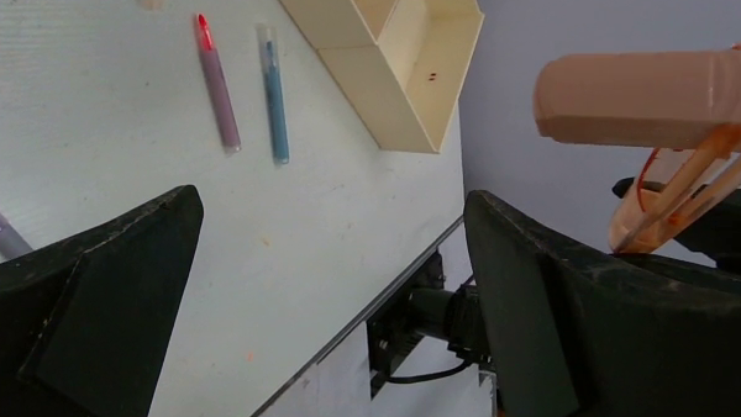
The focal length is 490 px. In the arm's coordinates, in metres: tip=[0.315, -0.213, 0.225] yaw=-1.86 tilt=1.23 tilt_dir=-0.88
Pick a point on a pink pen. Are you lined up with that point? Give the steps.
Pink pen: pixel (210, 58)
Spot straight below the gripper: (20, 177)
Gap right in the picture ~ 0.120 m
Gap up in the picture ~ 0.083 m
Picture right, in the arm's axes = (cos(yaw), sin(yaw)) = (cos(-1.86), sin(-1.86)) = (-0.285, -0.958)
Picture up, in the arm's axes = (-sin(yaw), cos(yaw)) = (0.958, -0.285)
Move = gap right * picture right + gap up * picture up = 0.120 * (-0.285, -0.958) + 0.083 * (0.958, -0.285) = (0.045, -0.139) m
Goal = tip + move = (0.315, -0.213) + (0.045, -0.139) = (0.360, -0.352) m
Distance to move = sqrt(0.045**2 + (-0.139)**2) = 0.146 m
Lined up (within 0.02 m)? 0.146 >= 0.02, so no
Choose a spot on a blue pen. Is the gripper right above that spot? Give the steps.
Blue pen: pixel (271, 64)
Spot straight below the gripper: (20, 177)
Gap right in the picture ~ 0.186 m
Gap up in the picture ~ 0.088 m
Picture right, in the arm's axes = (cos(yaw), sin(yaw)) = (cos(-1.86), sin(-1.86)) = (-0.285, -0.958)
Picture up, in the arm's axes = (-sin(yaw), cos(yaw)) = (0.958, -0.285)
Move = gap right * picture right + gap up * picture up = 0.186 * (-0.285, -0.958) + 0.088 * (0.958, -0.285) = (0.031, -0.203) m
Goal = tip + move = (0.315, -0.213) + (0.031, -0.203) = (0.346, -0.416) m
Distance to move = sqrt(0.031**2 + (-0.203)**2) = 0.205 m
Lined up (within 0.02 m)? 0.205 >= 0.02, so no
